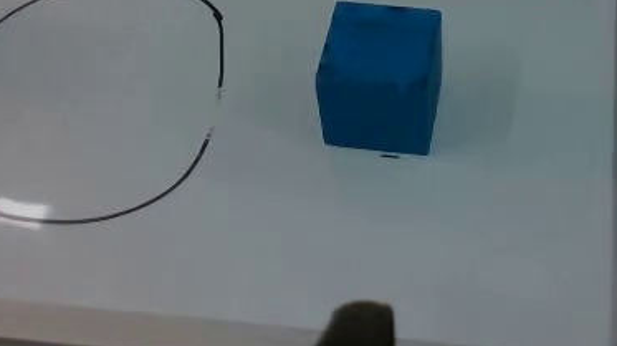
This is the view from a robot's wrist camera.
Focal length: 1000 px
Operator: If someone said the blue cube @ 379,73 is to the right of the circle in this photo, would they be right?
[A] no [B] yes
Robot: B
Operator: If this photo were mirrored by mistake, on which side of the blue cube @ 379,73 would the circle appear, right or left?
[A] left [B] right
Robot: B
